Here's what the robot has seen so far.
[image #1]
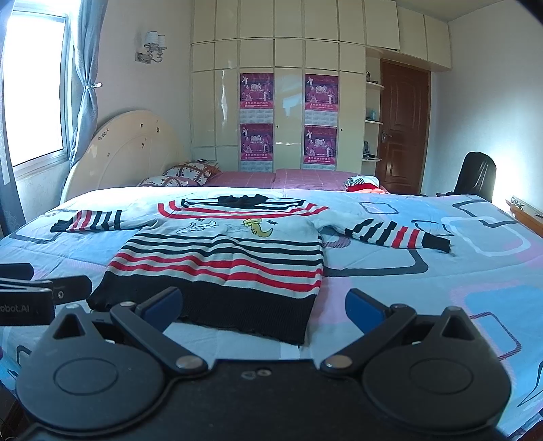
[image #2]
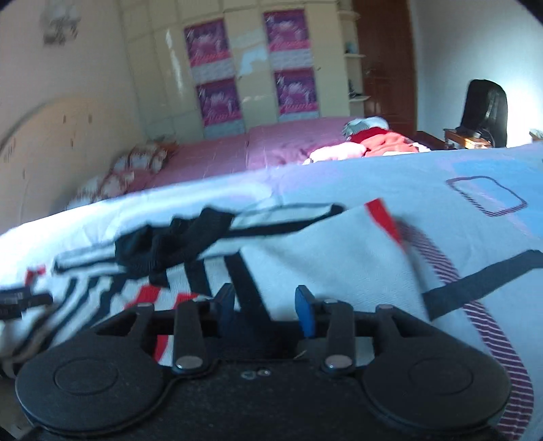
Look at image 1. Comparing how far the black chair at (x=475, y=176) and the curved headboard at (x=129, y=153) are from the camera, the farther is the black chair.
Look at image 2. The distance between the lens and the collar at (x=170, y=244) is twenty-six centimetres.
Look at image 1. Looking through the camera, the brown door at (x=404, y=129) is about three hundred two centimetres away.
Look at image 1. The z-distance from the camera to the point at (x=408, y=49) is two hundred eleven centimetres.
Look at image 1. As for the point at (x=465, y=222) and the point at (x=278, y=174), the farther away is the point at (x=278, y=174).
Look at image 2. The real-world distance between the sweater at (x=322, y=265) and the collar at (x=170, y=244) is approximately sixteen centimetres.
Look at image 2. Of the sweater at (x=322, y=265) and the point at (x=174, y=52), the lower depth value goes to the sweater at (x=322, y=265).
